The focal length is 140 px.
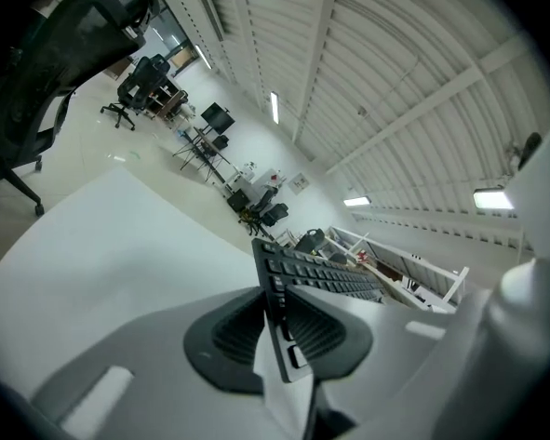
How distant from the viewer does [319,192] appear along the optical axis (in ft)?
14.236

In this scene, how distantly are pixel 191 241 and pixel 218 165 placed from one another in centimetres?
469.5

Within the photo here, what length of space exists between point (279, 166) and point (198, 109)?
379.5cm

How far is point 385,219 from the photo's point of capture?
325.1 cm

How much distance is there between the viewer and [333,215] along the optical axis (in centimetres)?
445.0

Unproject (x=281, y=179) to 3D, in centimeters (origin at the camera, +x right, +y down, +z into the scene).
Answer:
(19.6, -120.6, 405.3)

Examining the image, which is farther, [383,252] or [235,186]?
[235,186]

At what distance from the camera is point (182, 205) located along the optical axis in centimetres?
169.9

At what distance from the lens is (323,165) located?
14.063ft

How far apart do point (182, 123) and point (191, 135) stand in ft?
1.945

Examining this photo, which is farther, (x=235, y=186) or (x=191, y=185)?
(x=235, y=186)

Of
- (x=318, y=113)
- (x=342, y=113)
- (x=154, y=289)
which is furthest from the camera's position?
(x=318, y=113)

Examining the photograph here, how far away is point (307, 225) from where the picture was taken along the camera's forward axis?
4.392 meters

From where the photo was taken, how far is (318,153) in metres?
3.979

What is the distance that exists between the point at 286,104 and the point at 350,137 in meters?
2.053

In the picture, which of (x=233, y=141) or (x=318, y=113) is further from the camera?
(x=233, y=141)

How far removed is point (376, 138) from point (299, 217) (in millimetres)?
2979

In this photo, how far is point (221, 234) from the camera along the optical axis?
2107mm

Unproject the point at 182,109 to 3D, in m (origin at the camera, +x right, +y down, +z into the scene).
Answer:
(-2.785, -3.415, 3.165)

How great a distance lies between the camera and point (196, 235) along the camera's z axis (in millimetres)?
339

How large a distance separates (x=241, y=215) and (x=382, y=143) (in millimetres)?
3334

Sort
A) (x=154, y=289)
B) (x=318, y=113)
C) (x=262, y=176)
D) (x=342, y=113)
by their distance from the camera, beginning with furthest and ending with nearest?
1. (x=262, y=176)
2. (x=318, y=113)
3. (x=342, y=113)
4. (x=154, y=289)

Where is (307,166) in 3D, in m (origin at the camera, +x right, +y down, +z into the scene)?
(1.042, -1.718, 4.286)
